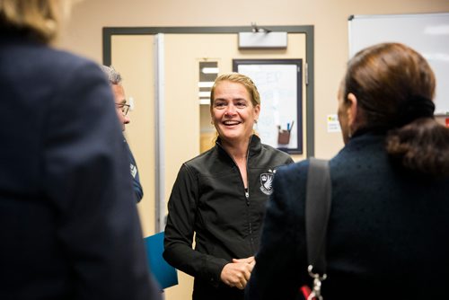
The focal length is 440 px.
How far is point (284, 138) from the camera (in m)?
3.104
